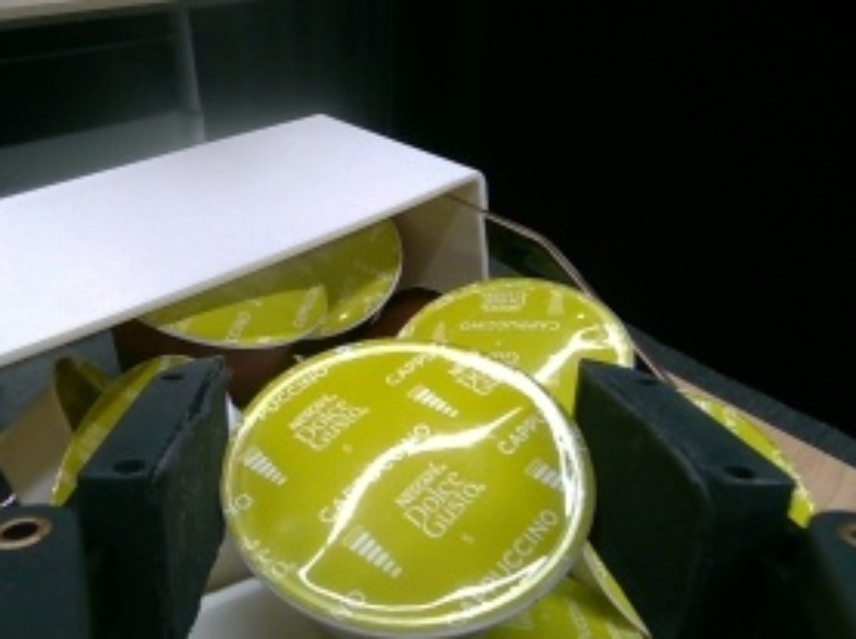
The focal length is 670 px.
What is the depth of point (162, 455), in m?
0.07
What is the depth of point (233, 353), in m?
0.13
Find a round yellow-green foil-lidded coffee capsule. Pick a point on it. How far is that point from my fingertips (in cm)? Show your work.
Where the fingertips would meet: pixel (391, 415), depth ≈ 11.4 cm
Round yellow-green foil-lidded coffee capsule: pixel (458, 464), depth ≈ 8.6 cm
Forward = object depth − fingertip depth = 8.6 − 11.4 = -2.8 cm
Right of the fingertips ≈ 0.6 cm
Down from the fingertips ≈ 0.5 cm
Distance = √(forward² + right² + down²) = √((-2.8)² + 0.6² + 0.5²) = 2.9 cm
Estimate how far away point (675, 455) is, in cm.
7.4
